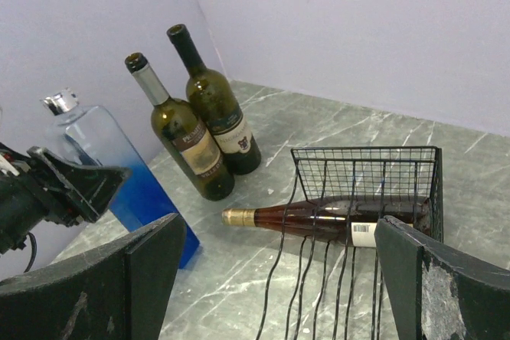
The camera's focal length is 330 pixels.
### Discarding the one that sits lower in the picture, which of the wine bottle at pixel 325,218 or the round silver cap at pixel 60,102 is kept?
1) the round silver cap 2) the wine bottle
1) the round silver cap

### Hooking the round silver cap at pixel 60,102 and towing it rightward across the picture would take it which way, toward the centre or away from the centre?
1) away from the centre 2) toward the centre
2) toward the centre

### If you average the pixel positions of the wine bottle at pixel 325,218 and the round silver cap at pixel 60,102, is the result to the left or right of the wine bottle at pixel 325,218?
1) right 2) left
2) left

